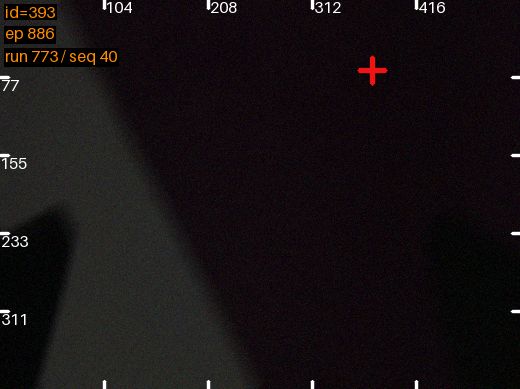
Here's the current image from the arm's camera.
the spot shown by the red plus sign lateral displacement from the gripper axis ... right by 2.7in
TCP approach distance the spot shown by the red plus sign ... 7.3in
